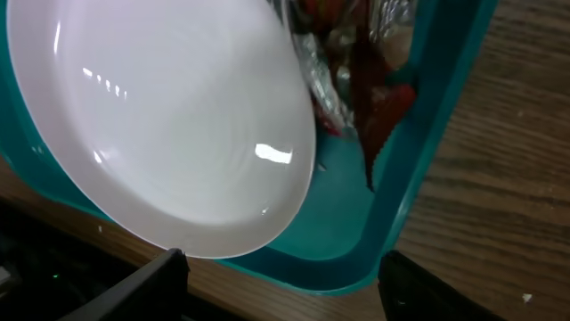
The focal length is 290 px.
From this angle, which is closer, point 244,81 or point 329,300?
point 244,81

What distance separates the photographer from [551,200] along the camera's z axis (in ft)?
0.429

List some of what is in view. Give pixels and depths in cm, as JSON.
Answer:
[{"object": "red shiny wrapper", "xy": [383, 98], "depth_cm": 11.1}]

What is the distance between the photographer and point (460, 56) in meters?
0.105

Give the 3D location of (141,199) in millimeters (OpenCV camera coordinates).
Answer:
(-103, 29, 210)

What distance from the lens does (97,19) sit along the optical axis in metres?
0.160

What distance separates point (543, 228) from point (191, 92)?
19.3 centimetres

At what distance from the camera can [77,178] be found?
199 millimetres

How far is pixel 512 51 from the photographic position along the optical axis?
0.112 m

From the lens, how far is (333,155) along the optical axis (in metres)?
0.155

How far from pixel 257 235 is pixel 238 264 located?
0.112ft

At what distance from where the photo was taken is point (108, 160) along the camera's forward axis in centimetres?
20.5

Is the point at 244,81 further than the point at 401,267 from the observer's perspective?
Yes

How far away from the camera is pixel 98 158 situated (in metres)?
0.204

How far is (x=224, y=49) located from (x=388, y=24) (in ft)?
0.260

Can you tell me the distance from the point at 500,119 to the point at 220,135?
5.44 inches

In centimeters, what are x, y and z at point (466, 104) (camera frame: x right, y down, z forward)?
(8.0, -2.4, 12.5)

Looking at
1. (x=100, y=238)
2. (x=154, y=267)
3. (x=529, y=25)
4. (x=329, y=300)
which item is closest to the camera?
(x=154, y=267)
